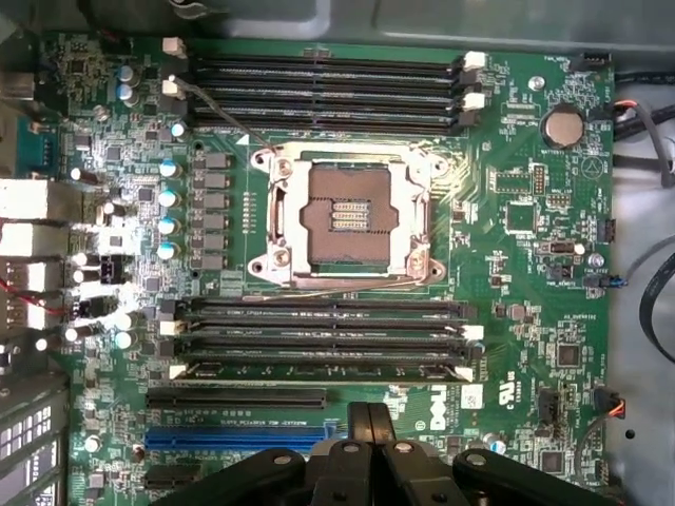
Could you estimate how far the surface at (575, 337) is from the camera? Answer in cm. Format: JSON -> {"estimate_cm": 22.4}
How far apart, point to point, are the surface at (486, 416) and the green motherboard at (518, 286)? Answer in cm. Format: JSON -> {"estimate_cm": 7.3}
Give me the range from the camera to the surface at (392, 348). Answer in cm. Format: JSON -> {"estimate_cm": 21.5}
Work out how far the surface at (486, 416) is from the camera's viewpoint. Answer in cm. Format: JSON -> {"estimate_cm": 22.2}
